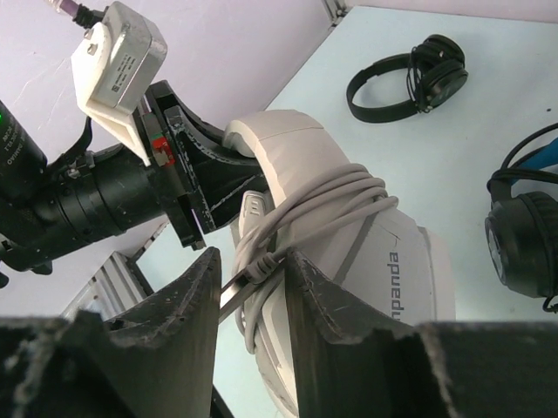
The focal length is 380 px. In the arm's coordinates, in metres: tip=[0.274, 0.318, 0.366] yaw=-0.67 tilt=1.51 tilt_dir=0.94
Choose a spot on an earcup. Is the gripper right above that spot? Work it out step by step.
Earcup: pixel (541, 204)
Spot straight below the gripper: (260, 261)
Offset right in the picture ≈ 0.148 m
Offset up in the picture ≈ 0.126 m
Picture right, in the arm's axes = (cos(yaw), sin(yaw)) = (cos(-0.67), sin(-0.67)) = (0.784, -0.621)
Picture up, in the arm's axes = (-sin(yaw), cos(yaw)) = (0.621, 0.784)
Move = offset right · picture right + offset up · picture up = 0.148 · (0.784, -0.621) + 0.126 · (0.621, 0.784) = (0.194, 0.007) m
New position = tip + move = (0.274, 0.318) + (0.194, 0.007) = (0.468, 0.325) m
Length of the move = √(0.194² + 0.007²) = 0.194 m
Lined up (within 0.02 m)? 0.194 ≥ 0.02, so no
